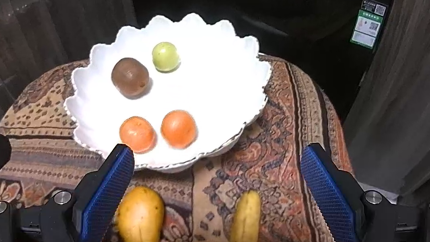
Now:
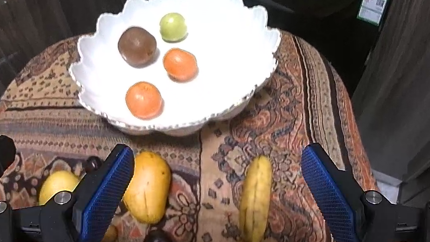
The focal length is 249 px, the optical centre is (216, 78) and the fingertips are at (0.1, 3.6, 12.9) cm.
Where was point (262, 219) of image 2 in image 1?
out of view
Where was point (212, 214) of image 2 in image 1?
out of view
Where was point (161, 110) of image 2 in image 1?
[154, 144]
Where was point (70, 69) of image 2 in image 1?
[65, 102]
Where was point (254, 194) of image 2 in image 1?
[243, 228]
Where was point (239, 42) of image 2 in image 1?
[231, 73]
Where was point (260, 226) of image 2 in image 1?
out of view
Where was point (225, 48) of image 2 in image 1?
[217, 78]
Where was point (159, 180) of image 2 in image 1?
[152, 214]
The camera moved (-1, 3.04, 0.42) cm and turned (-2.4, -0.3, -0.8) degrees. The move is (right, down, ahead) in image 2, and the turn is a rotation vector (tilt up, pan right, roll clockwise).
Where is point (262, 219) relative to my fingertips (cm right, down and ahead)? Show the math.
In image 1: out of view, so can't triangulate
Estimated depth: about 19.5 cm
Right of the camera: about 4.1 cm
Down from the camera: about 12.6 cm
Offset = (right, down, depth) - fingertips = (4.1, 12.6, 19.5) - (0.1, 3.6, 12.9) = (4.0, 9.0, 6.6) cm
Would the fingertips close on that exact spot? no
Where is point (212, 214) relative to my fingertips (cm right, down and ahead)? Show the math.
In image 1: out of view, so can't triangulate
Estimated depth: about 22.0 cm
Right of the camera: about -0.4 cm
Down from the camera: about 13.5 cm
Offset = (right, down, depth) - fingertips = (-0.4, 13.5, 22.0) - (0.1, 3.6, 12.9) = (-0.5, 9.9, 9.1) cm
Would the fingertips close on that exact spot? no
